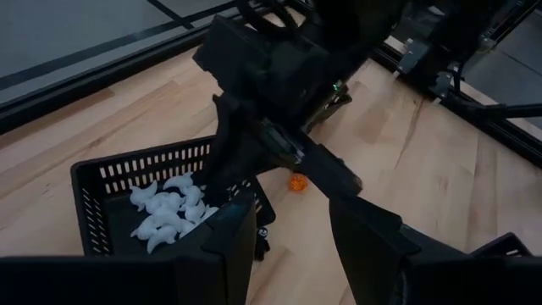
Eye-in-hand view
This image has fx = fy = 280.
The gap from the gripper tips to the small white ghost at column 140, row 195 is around 8.7 inches.
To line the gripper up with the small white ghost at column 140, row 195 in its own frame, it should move 5.7 inches left and 3.0 inches down.
